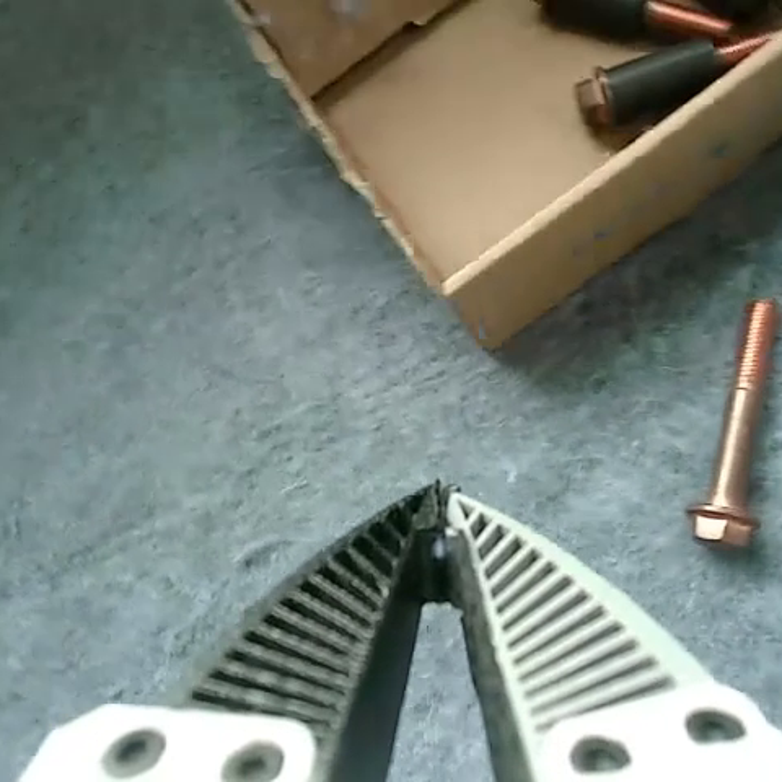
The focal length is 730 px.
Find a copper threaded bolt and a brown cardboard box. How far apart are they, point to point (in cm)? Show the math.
Copper threaded bolt: at (724, 520), depth ≈ 19.8 cm
Brown cardboard box: at (440, 106), depth ≈ 27.7 cm
Difference in the image plane ≈ 16.3 cm
Depth difference = 27.7 - 19.8 = 7.9 cm
Distance = √(difference in the image plane² + depth difference²) = √(16.3² + 7.9²) = 18.1 cm
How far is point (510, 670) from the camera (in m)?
0.09
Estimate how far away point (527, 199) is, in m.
0.26
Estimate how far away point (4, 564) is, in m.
0.28
